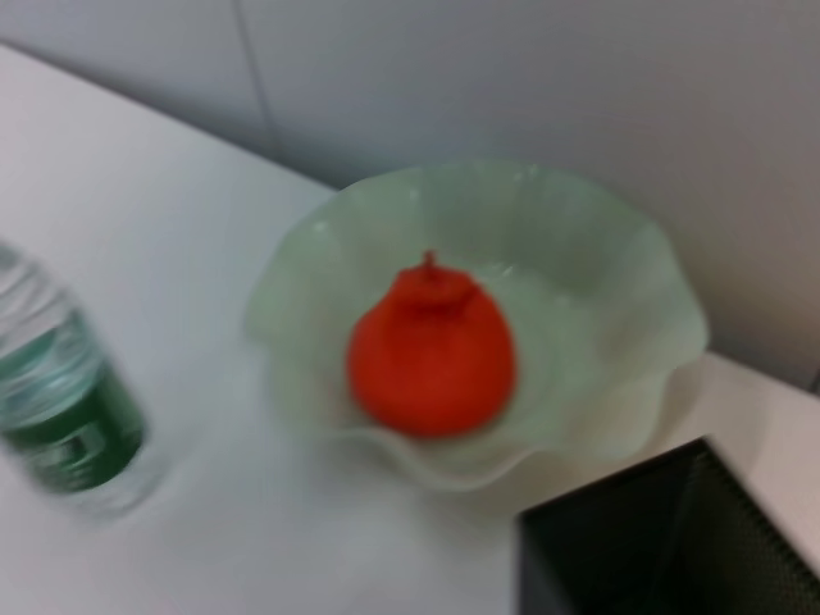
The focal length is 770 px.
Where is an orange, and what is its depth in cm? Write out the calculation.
Location: (429, 351)
Edge pixels: (374, 307), (497, 413)
Apparent size = √((497 − 374)² + (413 − 307)²) = 162 px
Physical size ≈ 7.9 cm
Depth = focal length × physical size ÷ apparent size = 770 × 7.9 ÷ 162 = 37.5 cm
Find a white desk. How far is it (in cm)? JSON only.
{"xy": [115, 178], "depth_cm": 56.6}
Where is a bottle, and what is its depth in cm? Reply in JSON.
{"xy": [62, 395], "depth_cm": 31.7}
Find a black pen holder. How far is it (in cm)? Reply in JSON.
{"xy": [665, 540], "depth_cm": 29.6}
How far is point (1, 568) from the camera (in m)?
0.366
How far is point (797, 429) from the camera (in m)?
0.380
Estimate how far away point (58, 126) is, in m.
0.619
